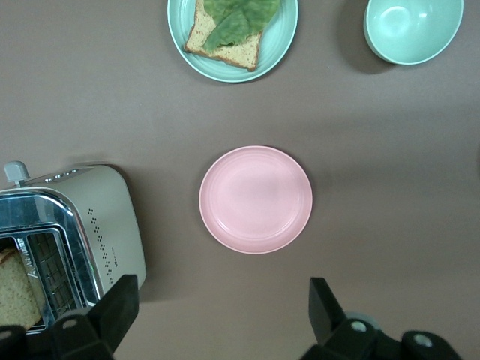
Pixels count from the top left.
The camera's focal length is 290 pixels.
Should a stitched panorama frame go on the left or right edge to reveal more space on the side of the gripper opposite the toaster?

right

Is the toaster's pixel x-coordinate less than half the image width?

yes

